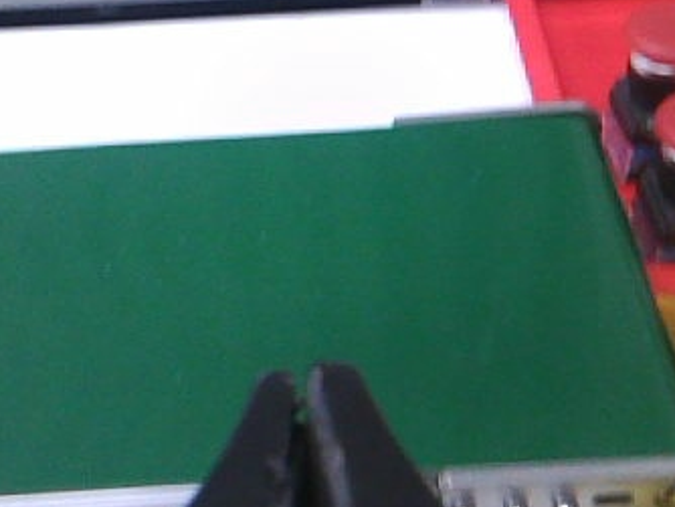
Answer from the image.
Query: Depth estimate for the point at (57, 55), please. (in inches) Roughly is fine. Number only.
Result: 21
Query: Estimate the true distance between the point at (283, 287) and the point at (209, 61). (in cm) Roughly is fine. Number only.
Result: 23
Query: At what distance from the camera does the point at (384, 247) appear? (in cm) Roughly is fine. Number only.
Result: 34
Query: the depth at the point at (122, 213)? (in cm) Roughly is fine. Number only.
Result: 36
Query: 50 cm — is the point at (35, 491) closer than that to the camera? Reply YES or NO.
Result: YES
